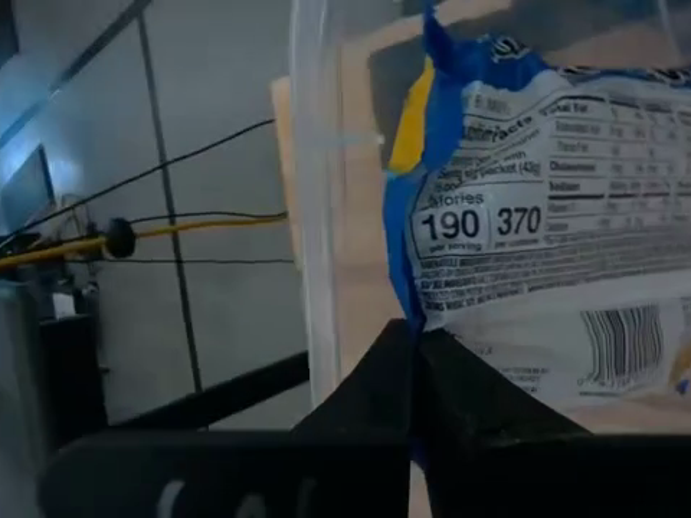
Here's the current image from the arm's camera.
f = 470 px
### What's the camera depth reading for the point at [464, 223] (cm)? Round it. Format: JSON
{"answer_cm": 10}

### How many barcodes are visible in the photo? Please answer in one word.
One

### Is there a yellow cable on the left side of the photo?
Yes, a yellow cable is visible on the left side of the photo.

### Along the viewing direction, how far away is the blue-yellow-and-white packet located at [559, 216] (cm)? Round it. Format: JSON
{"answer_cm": 11}

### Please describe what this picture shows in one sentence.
The picture shows a black gripper at a blue, white and yellow food packet with printed nutrition information, over a translucent plastic container, with cables across a tiled floor to the left.

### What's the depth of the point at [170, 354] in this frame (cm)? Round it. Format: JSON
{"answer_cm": 219}

